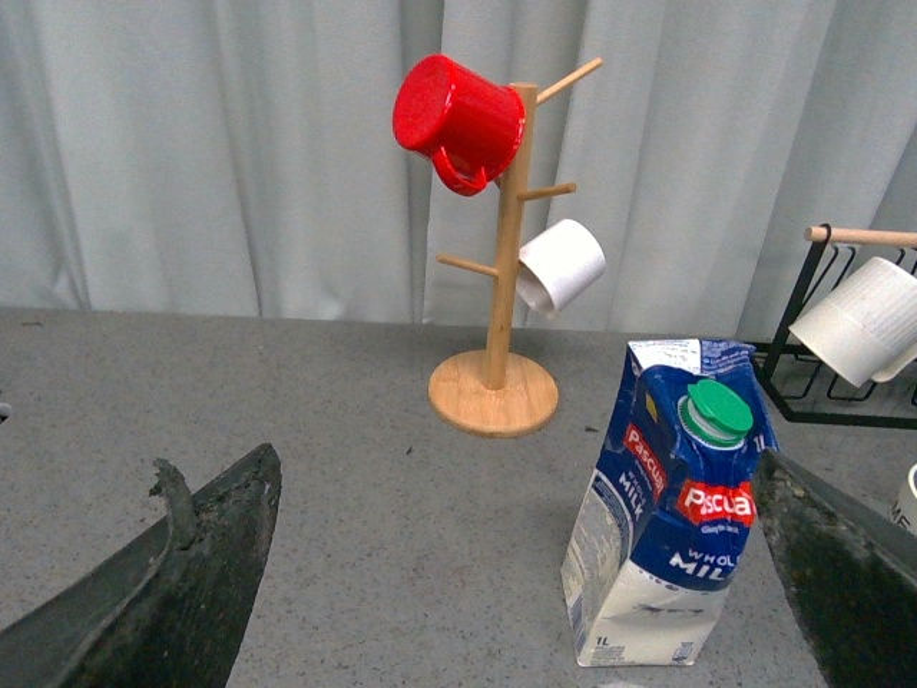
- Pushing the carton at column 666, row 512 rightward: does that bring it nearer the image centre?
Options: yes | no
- no
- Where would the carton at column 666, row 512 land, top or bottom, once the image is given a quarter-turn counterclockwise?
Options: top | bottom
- top
